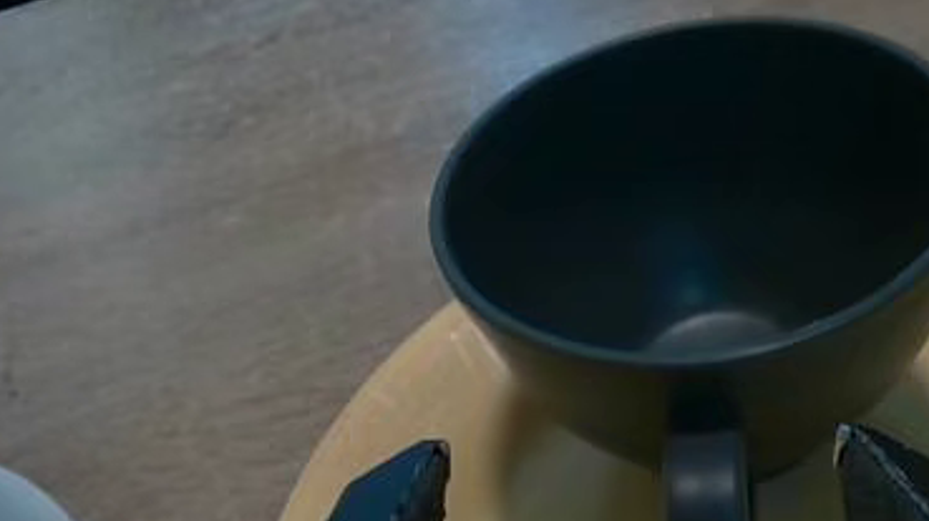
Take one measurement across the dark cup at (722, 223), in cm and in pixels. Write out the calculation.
Real span ~ 9.7 cm
Endpoints: (524, 378), (927, 64)
Span in the image = sqrt((927 - 524)**2 + (378 - 64)**2) = 511 px
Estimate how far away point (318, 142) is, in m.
0.377
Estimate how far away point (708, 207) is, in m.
0.244
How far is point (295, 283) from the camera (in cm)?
31.9
